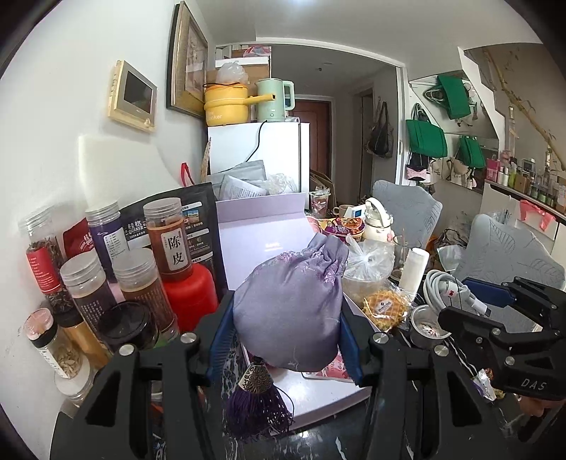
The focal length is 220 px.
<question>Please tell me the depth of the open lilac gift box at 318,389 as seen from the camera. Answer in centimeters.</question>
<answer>about 27.6 cm</answer>
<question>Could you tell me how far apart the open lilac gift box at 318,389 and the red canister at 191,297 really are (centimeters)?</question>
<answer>about 24.2 cm</answer>
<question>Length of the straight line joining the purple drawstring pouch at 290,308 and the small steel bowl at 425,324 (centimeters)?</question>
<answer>about 42.8 cm</answer>
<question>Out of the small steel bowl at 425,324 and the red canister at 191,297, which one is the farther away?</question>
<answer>the small steel bowl</answer>
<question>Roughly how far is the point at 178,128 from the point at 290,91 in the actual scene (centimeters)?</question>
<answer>about 61.1 cm</answer>
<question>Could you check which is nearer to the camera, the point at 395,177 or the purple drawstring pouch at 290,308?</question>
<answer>the purple drawstring pouch at 290,308</answer>
